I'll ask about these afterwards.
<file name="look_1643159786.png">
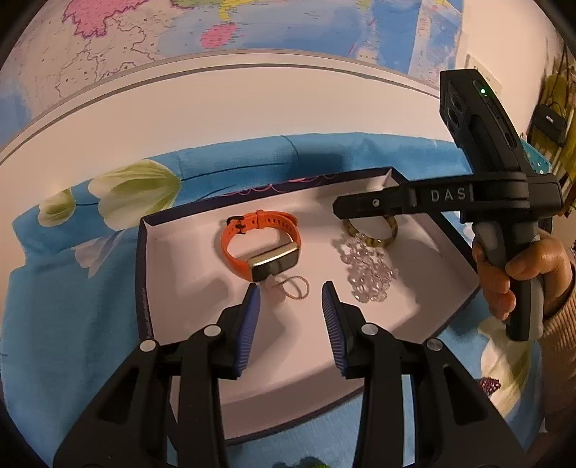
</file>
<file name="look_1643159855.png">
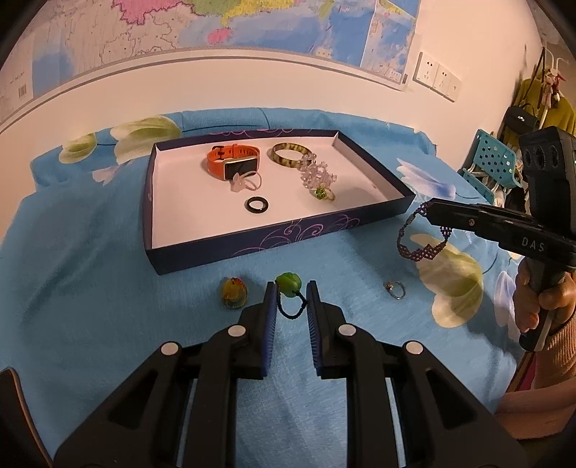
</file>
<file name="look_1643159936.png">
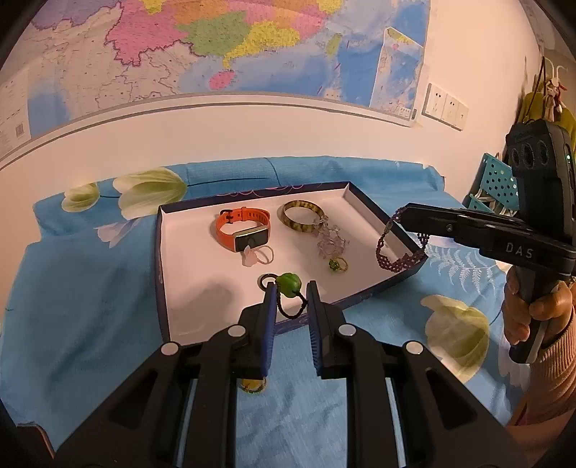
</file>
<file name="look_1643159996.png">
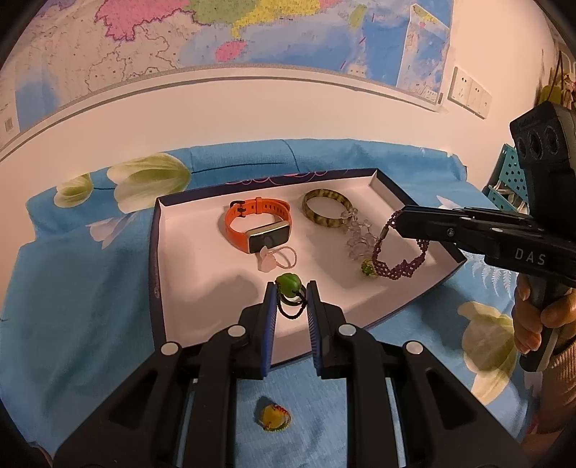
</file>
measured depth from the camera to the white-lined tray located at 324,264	20.4 centimetres
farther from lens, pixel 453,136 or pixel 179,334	pixel 453,136
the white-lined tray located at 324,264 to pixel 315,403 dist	12.4 centimetres
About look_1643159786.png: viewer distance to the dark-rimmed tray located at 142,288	13.2 centimetres
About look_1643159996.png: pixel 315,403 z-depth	11.7 centimetres
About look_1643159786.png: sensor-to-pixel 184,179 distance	23.2 centimetres
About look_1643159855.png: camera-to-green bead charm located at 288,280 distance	12.3 centimetres
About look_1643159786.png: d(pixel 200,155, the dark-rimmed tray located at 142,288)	16.0 centimetres
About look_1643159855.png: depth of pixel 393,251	21.5 centimetres
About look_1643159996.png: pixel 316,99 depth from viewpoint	27.9 centimetres
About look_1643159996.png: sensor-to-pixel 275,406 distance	10.8 centimetres
